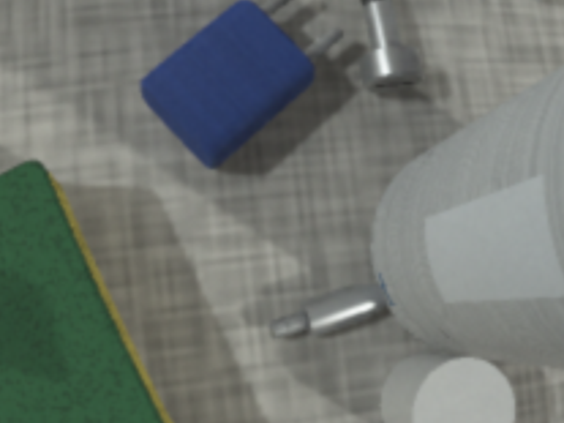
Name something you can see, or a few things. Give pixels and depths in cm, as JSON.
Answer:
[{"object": "plug", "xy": [331, 312], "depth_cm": 19.4}, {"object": "sponge", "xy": [9, 394], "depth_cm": 15.8}, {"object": "cap", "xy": [448, 407], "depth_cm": 17.7}]

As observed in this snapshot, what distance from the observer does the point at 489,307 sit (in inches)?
5.41

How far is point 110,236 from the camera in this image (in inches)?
7.84

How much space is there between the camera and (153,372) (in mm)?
195

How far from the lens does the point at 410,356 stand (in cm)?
20.7

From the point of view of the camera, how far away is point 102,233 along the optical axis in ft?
0.652

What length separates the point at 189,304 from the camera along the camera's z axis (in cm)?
20.0
